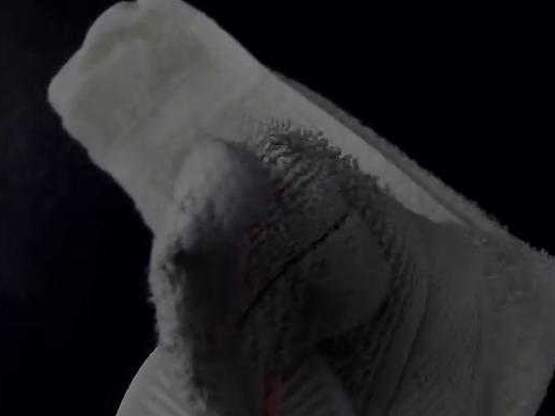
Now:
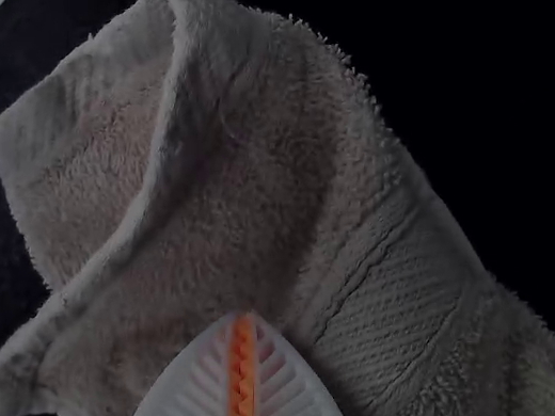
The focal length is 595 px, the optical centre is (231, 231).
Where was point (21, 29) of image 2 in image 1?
out of view
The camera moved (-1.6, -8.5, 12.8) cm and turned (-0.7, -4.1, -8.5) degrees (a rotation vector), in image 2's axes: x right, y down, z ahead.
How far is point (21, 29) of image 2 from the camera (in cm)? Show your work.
Same point in image 1: out of view, so can't triangulate
Depth by eye ≈ 31.2 cm
